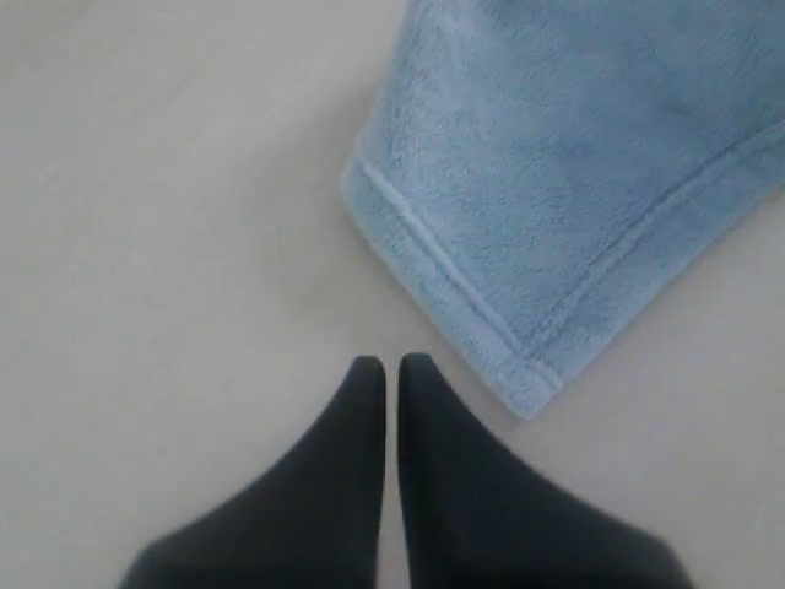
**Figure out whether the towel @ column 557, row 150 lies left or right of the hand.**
Right

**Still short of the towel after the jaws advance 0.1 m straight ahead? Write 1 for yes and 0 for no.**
1

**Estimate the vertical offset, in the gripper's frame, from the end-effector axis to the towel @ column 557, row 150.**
Up 0.031 m

